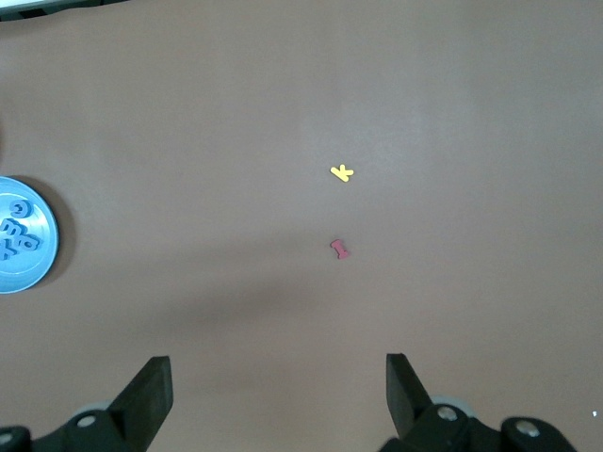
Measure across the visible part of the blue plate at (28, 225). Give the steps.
Real span ~ 16.9 cm
Edges: (29, 186), (29, 287)
Span in the image = 287 - 186 = 101 px
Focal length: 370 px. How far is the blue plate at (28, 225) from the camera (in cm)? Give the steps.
Distance from the camera = focal length * real span / span in the image = 370 * 16.9 / 101 = 61.9 cm
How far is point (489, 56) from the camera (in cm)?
57.1
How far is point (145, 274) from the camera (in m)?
0.626
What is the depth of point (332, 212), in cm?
60.5
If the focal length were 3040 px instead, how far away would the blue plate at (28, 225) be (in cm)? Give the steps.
Distance from the camera = focal length * real span / span in the image = 3040 * 16.9 / 101 = 508.7 cm
